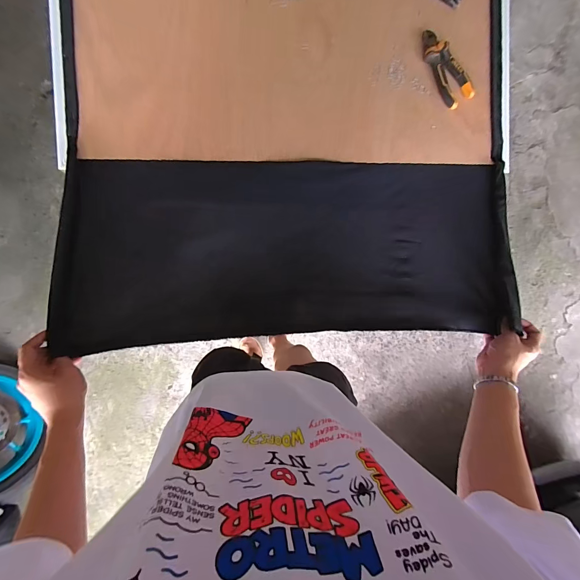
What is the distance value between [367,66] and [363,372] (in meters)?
1.181

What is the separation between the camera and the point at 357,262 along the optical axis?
63.8 centimetres

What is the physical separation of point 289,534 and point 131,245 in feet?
1.594

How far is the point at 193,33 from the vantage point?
55.9cm

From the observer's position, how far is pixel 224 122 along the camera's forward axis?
1.879 ft

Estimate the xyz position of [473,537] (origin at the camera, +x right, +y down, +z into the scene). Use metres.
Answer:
(0.158, 0.213, 0.266)

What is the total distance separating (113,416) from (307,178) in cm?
127.9

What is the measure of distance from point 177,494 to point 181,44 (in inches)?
27.17

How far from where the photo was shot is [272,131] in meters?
0.590

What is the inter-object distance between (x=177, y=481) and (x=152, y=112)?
581 millimetres

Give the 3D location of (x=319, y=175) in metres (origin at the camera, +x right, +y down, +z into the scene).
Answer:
(0.060, -0.230, 0.620)

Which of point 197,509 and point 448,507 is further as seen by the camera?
point 448,507

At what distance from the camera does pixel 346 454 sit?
34.4cm

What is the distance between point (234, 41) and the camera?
565mm

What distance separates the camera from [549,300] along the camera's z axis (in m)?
1.555

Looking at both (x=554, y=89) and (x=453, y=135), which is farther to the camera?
(x=554, y=89)

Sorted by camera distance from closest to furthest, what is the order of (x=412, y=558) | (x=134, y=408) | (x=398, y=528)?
(x=412, y=558) < (x=398, y=528) < (x=134, y=408)

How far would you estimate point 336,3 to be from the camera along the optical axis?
1.903ft

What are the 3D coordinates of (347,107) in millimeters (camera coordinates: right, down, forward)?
(111, -354, 597)

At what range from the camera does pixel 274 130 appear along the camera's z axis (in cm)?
59.0

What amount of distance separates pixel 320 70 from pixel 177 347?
3.687 feet

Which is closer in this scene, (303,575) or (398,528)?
(303,575)

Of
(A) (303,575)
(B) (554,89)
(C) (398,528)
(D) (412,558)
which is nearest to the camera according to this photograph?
(A) (303,575)
